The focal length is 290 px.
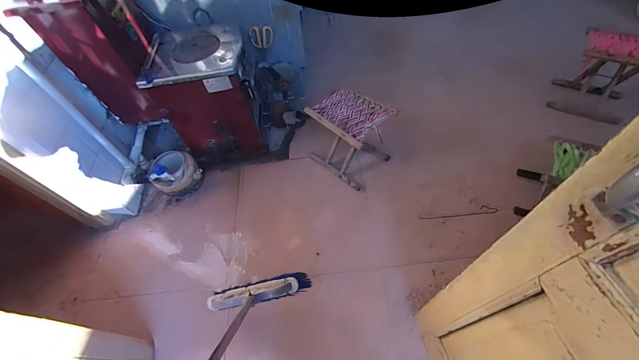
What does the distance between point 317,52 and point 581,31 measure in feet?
4.436

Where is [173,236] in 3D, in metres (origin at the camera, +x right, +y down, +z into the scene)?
(-0.763, 0.296, 1.516)

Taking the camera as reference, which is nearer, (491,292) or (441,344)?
(491,292)

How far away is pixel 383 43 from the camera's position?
1650 mm

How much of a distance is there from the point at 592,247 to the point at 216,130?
54.48 inches

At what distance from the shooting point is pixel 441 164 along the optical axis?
1.462 metres

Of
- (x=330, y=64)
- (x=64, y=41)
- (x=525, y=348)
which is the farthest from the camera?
(x=330, y=64)

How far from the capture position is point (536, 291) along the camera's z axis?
411 millimetres

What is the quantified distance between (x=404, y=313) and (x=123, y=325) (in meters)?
1.114

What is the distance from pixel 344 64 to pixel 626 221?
1.611 m

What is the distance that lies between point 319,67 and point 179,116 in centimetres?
81.9

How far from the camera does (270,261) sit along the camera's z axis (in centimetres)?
135.5

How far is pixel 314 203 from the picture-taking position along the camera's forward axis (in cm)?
142.9

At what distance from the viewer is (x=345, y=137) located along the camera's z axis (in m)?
1.161

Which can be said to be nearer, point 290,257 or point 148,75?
point 148,75

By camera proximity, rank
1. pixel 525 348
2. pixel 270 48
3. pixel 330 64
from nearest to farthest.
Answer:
pixel 525 348
pixel 270 48
pixel 330 64

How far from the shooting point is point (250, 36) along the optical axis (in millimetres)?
1446

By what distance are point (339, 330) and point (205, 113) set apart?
1107mm

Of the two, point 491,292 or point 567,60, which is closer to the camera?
point 491,292

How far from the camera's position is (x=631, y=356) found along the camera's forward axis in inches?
11.68

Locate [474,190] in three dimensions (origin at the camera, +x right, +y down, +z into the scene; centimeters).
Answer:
(71.5, 5.0, 133.6)

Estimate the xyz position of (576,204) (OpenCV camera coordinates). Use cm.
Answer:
(28.0, 2.7, 31.5)

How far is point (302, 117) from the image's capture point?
1696 millimetres
